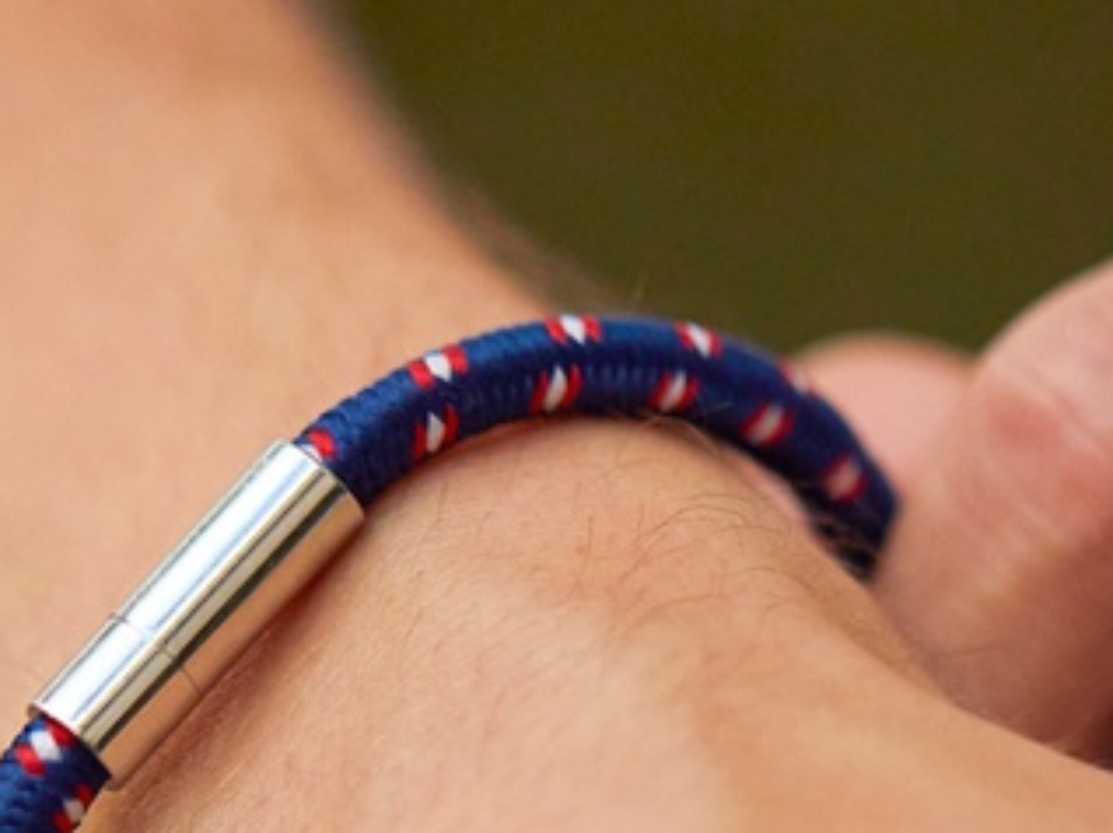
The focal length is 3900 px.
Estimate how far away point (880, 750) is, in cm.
19.0
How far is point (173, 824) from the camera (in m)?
0.21
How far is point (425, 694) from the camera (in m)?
0.20
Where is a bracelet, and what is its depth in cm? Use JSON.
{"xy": [183, 670], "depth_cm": 20.2}
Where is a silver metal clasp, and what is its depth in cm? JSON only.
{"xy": [201, 607], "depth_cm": 20.2}
